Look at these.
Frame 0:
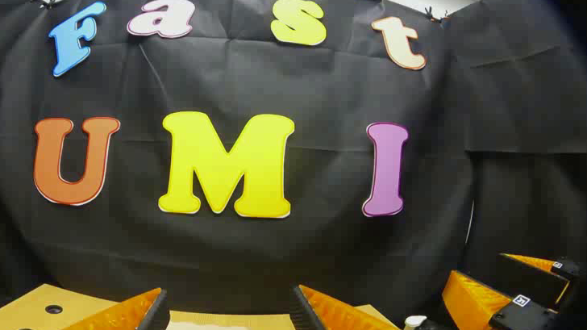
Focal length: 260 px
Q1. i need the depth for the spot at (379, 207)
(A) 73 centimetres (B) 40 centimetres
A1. A

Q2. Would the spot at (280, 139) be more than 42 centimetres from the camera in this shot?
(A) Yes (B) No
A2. A

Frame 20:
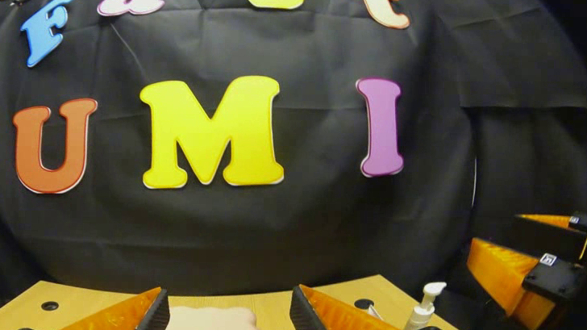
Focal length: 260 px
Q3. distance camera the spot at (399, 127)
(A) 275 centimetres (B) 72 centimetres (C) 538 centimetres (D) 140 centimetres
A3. B

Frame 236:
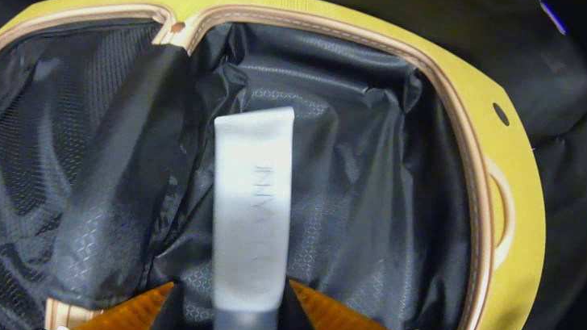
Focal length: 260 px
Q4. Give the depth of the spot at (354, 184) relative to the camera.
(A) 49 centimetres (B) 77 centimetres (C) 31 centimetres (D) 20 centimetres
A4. D

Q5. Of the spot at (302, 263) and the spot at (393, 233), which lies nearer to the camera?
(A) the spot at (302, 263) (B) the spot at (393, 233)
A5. A

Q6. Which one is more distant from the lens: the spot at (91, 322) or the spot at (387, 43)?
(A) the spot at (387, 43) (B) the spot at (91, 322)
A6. A

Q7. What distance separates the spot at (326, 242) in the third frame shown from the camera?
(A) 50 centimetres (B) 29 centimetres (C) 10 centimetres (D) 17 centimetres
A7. D

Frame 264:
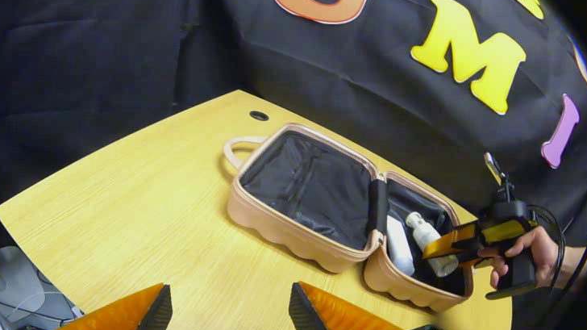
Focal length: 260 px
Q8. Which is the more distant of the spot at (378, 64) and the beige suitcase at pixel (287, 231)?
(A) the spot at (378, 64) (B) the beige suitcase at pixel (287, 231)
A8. A

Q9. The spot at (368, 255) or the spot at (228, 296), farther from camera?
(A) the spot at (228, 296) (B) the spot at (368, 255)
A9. B

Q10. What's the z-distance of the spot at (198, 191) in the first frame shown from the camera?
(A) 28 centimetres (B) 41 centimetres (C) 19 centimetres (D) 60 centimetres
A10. D

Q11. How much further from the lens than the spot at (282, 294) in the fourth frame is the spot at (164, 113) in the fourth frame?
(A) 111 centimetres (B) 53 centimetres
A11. B

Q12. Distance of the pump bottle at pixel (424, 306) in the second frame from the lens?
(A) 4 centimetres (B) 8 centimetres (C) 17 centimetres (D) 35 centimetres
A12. D

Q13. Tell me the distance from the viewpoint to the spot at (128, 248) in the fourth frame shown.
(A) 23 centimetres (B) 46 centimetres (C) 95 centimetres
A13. A

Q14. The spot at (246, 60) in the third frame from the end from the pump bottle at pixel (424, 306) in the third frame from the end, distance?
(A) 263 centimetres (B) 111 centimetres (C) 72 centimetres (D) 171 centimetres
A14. C

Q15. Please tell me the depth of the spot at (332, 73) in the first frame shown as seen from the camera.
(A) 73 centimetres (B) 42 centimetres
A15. A

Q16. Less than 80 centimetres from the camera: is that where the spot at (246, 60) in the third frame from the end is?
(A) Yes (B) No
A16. A

